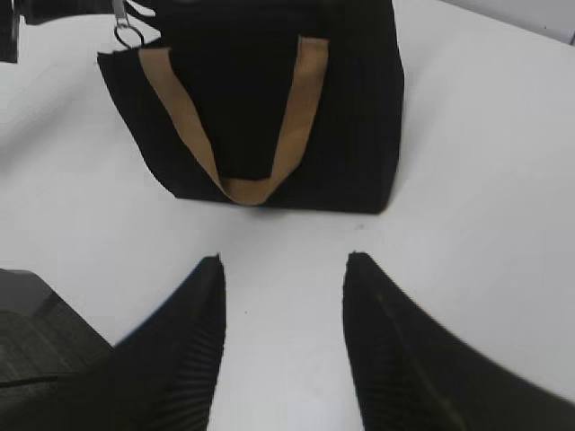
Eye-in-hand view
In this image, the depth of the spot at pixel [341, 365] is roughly 16in.
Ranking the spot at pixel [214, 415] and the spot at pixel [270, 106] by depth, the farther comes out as the spot at pixel [214, 415].
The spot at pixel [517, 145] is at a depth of 18in.
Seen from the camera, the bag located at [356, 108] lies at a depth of 14in.
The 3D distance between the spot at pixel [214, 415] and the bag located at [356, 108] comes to 12in.
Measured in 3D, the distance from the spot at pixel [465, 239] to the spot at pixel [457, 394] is 15in.
